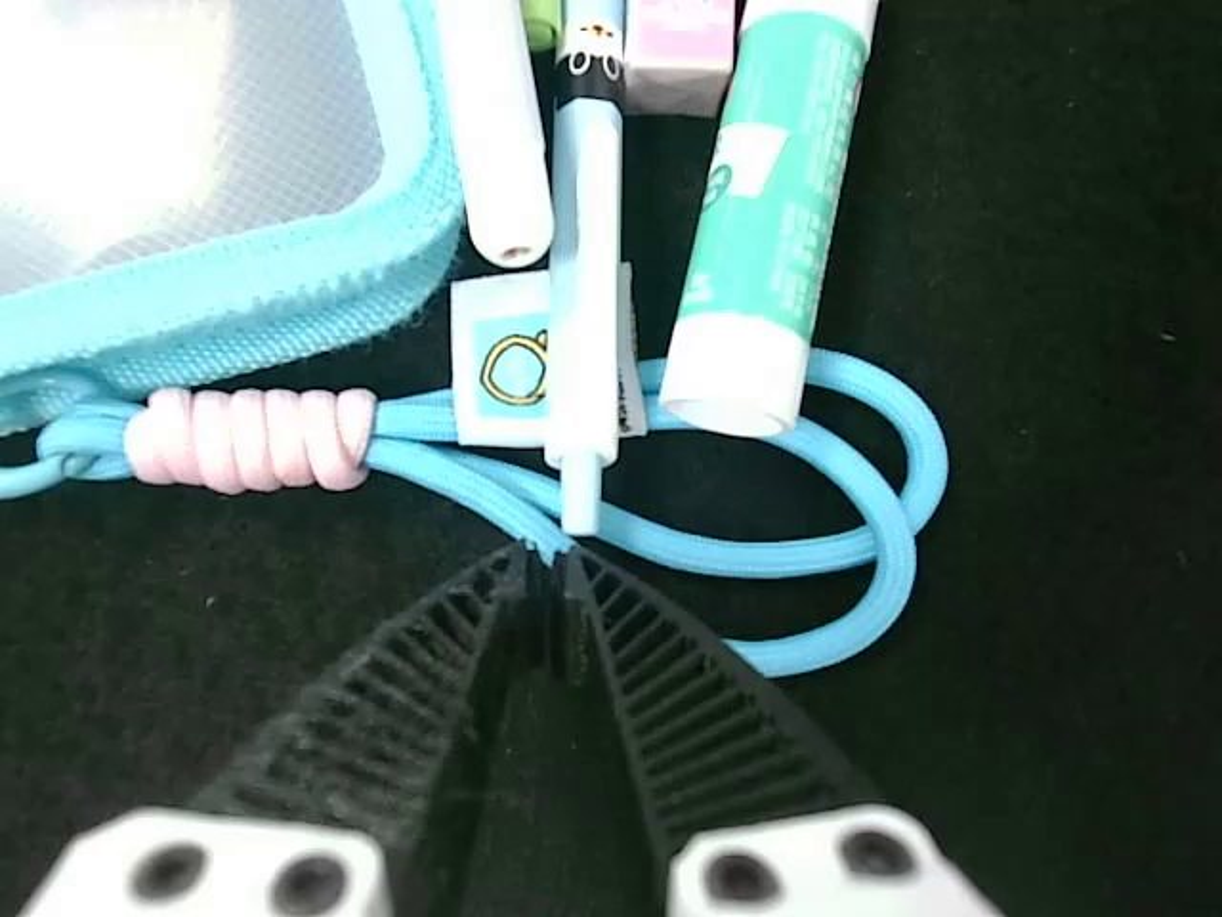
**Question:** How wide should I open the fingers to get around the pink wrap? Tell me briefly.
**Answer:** That'd be about 15 mm.

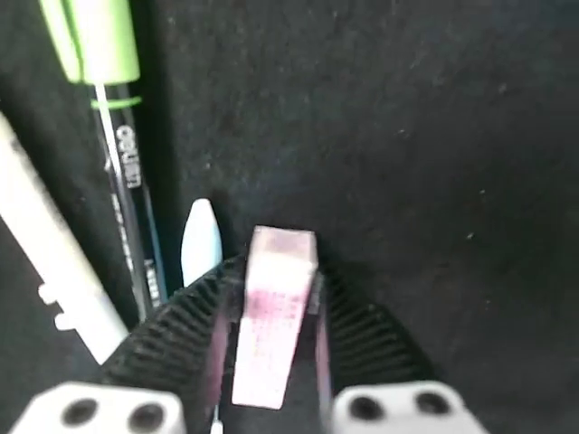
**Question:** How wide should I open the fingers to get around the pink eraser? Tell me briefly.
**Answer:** That'd be about 18 mm.

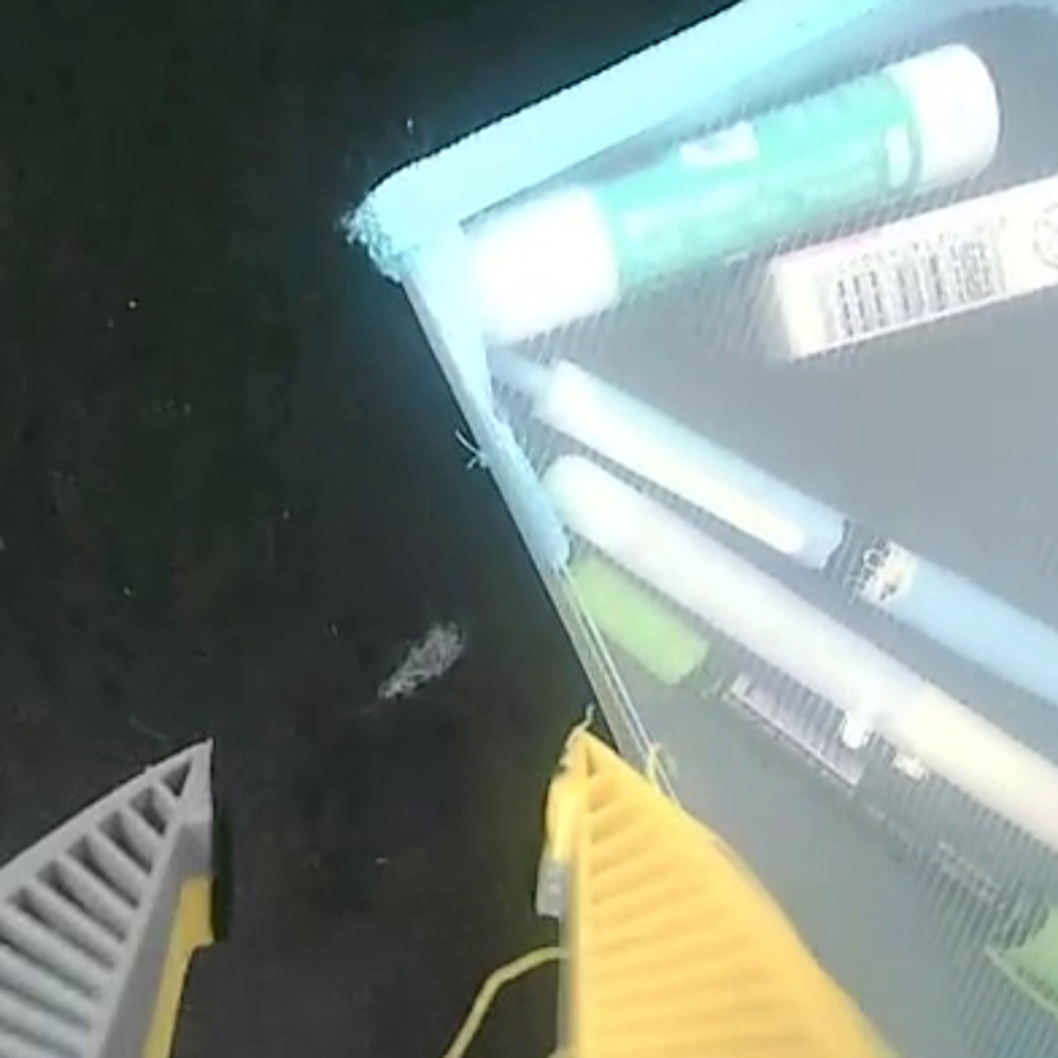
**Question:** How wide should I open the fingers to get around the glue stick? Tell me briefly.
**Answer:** That'd be about 18 mm.

